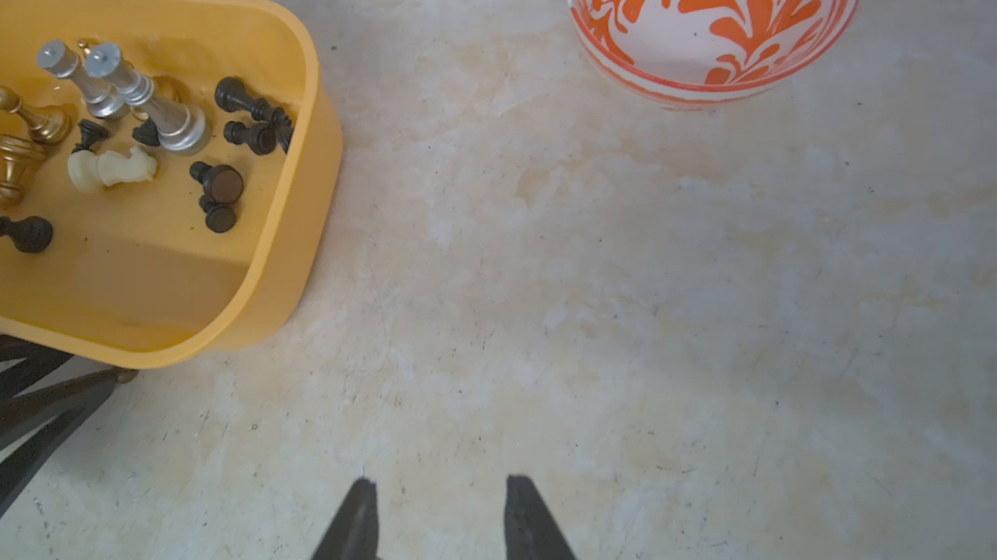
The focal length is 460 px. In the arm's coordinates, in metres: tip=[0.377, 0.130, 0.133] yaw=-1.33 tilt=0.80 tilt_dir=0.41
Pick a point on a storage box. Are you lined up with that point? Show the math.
Storage box: pixel (306, 217)
Going straight down, the gripper lands at: (490, 429)
Gap right in the image: about -0.082 m
Gap up in the image: about 0.087 m
Image right, in the arm's axes = (cos(yaw), sin(yaw)) = (cos(-1.33), sin(-1.33)) = (0.238, -0.971)
Image up, in the arm's axes = (-sin(yaw), cos(yaw)) = (0.971, 0.238)
Move = gap right * image right + gap up * image up = -0.082 * (0.238, -0.971) + 0.087 * (0.971, 0.238) = (0.065, 0.100) m
Goal = tip + move = (0.377, 0.130) + (0.065, 0.100) = (0.442, 0.230) m
Distance to move = sqrt(0.065^2 + 0.100^2) = 0.119 m
Lined up (within 0.02 m)? 0.119 >= 0.02, so no
